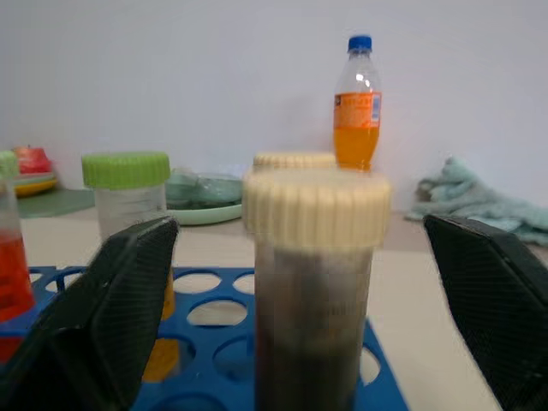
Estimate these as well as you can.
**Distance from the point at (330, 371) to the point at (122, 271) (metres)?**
0.054 metres.

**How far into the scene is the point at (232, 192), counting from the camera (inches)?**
19.7 inches.

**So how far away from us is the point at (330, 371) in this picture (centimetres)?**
8.2 centimetres.

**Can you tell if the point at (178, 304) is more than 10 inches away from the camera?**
Nope.

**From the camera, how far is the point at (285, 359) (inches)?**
3.4 inches.

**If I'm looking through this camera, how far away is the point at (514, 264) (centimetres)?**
6.6 centimetres.

